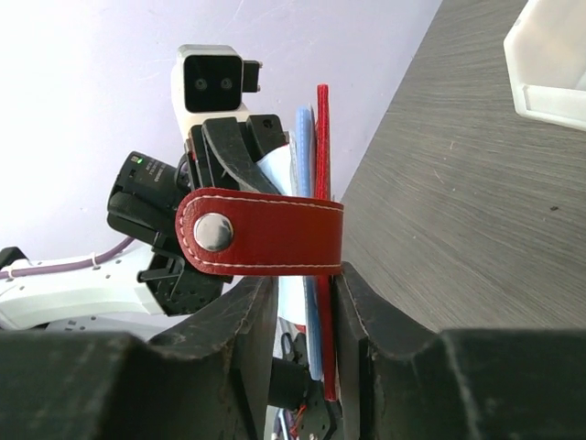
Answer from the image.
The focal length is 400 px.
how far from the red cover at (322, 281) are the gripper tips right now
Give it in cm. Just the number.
2.7
